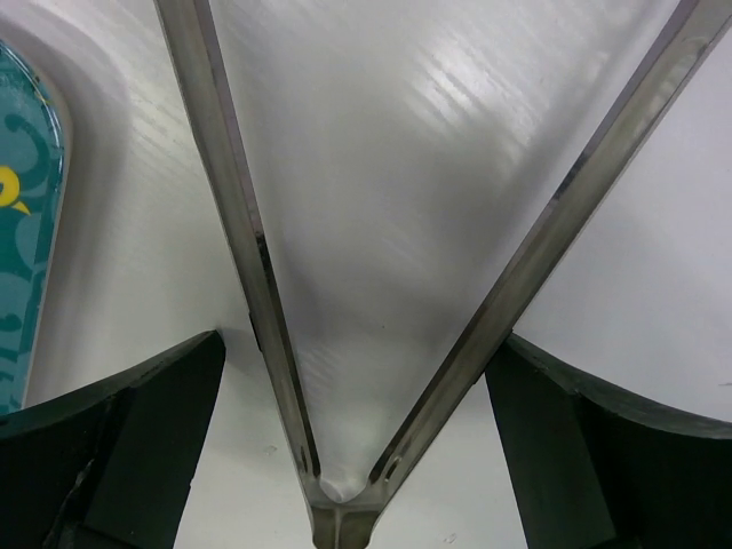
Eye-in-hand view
Between the point at [9, 178] and the point at [303, 356], the more distant from the lens is the point at [303, 356].
From the lens, the point at [149, 276] is about 13.9 centimetres away.
Between the point at [328, 430] and the point at [243, 170], the one that lies farther from the camera is the point at [328, 430].
In this image, the depth of the point at [660, 231] is roughly 13.8 centimetres.
The depth of the point at [240, 122] is 12.0 centimetres.
